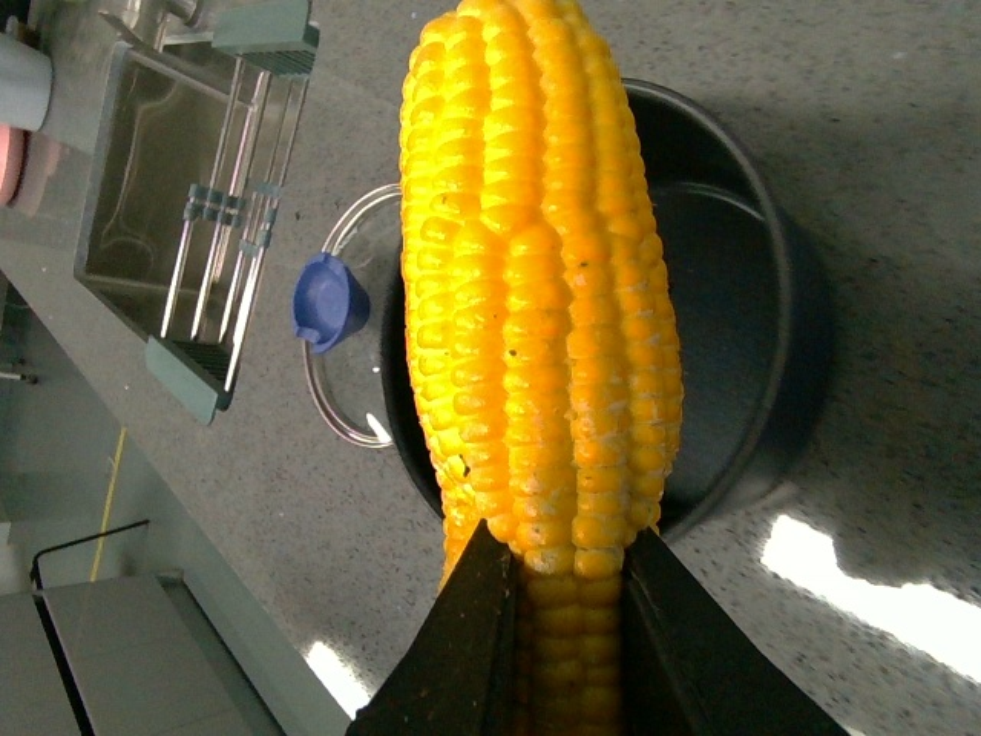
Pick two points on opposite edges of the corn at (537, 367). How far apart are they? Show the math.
True size ≈ 3.9 cm
Endpoints: (412, 375), (678, 358)
Size in the image = √((678 − 412)² + (375 − 358)²) = 267 px
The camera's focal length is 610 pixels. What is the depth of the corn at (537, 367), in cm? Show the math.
Depth = focal length × true size / size in the image = 610 × 3.9 / 267 = 8.9 cm
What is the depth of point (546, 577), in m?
0.08
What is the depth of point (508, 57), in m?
0.09
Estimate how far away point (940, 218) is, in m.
0.20
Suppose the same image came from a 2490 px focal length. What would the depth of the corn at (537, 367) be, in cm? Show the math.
Depth = focal length × true size / size in the image = 2490 × 3.9 / 267 = 36.4 cm
